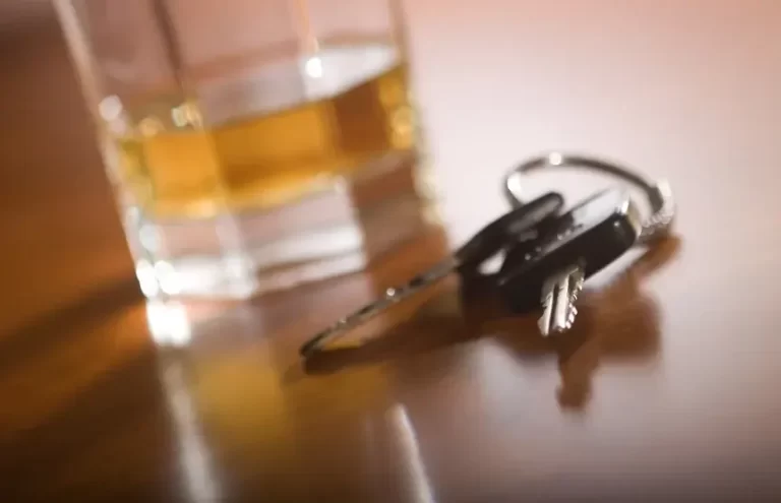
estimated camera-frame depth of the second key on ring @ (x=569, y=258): 31.7 centimeters
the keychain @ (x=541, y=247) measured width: 3.4 centimeters
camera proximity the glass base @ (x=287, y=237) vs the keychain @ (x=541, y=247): the keychain
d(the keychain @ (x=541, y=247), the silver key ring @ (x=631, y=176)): 4.5 centimeters
